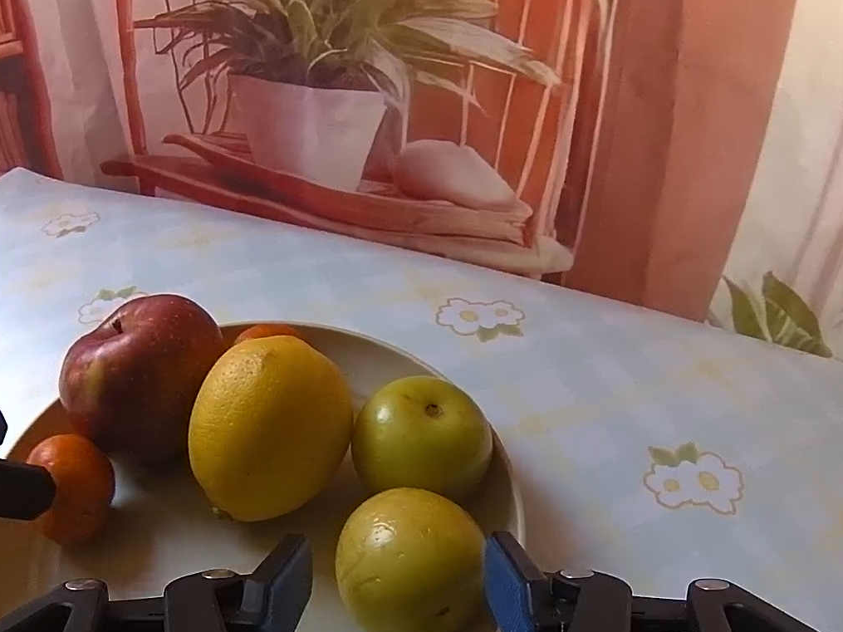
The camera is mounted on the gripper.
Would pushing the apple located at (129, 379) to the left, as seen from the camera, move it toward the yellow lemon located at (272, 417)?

No.

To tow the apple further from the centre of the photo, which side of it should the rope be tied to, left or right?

Left.

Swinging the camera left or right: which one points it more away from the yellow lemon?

Right.

